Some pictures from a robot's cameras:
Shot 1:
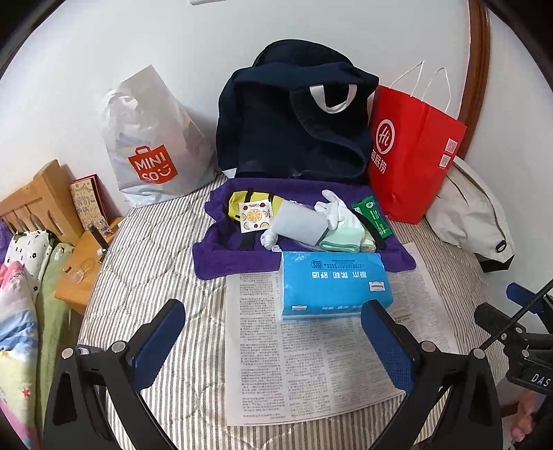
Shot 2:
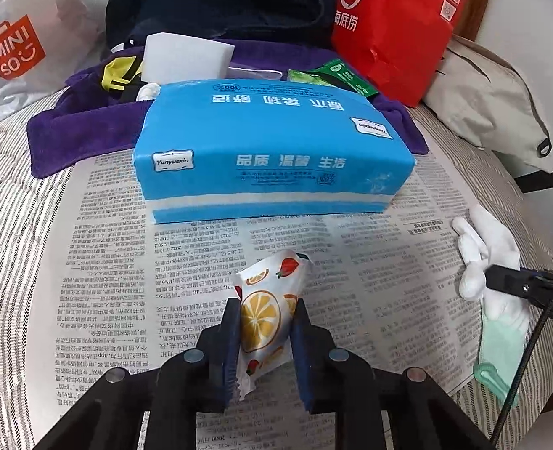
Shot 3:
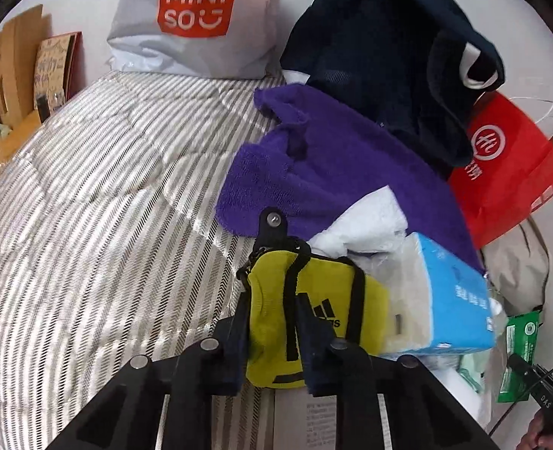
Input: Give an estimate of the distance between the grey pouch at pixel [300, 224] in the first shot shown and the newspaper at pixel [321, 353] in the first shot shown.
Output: 7.9 inches
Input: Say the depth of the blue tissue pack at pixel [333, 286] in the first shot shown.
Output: 10.3 inches
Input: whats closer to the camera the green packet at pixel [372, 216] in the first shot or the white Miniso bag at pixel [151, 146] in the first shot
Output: the white Miniso bag
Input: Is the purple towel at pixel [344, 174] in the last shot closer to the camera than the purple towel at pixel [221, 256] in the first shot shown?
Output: yes
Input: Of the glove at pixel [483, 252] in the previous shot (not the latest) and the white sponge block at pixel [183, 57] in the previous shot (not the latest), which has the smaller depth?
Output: the glove
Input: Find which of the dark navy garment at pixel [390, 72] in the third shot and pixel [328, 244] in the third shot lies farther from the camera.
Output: the dark navy garment at pixel [390, 72] in the third shot
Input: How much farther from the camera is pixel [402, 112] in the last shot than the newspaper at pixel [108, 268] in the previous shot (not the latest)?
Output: 8.5 inches
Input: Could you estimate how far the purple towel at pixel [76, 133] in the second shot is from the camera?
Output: 6.2 inches
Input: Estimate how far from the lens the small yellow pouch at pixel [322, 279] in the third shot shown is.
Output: 5.0 inches
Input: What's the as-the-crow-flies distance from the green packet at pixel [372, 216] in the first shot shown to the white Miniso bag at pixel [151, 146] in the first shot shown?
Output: 18.1 inches
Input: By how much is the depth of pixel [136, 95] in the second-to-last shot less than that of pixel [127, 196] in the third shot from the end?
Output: 8.7 inches
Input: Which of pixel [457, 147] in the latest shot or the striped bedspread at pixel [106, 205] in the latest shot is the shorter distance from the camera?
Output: the striped bedspread at pixel [106, 205] in the latest shot
